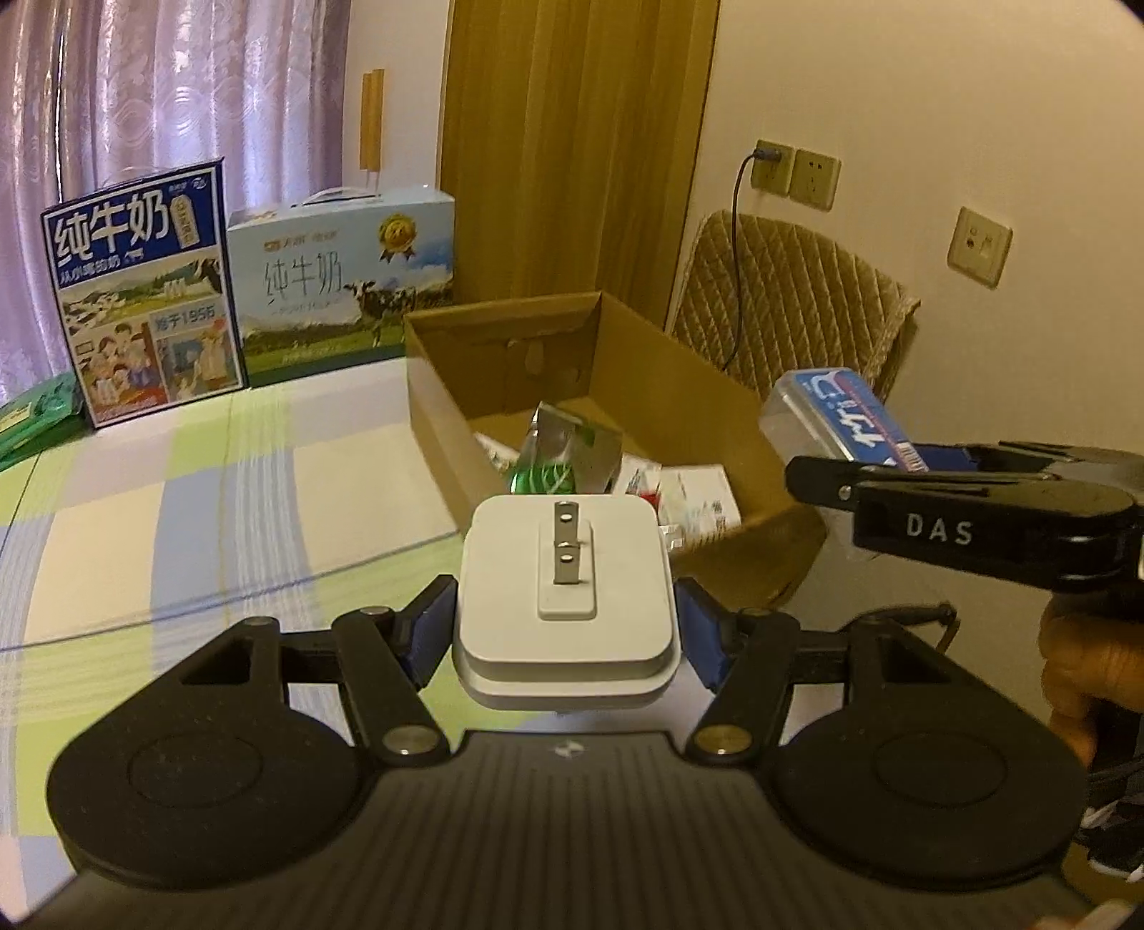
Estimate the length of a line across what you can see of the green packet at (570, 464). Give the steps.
Physical size ≈ 7.8 cm
Edges: (523, 445), (613, 481)
Apparent size = √((613 − 523)² + (481 − 445)²) = 97 px
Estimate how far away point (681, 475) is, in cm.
41.9
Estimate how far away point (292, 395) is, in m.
0.560
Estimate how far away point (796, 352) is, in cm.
76.1
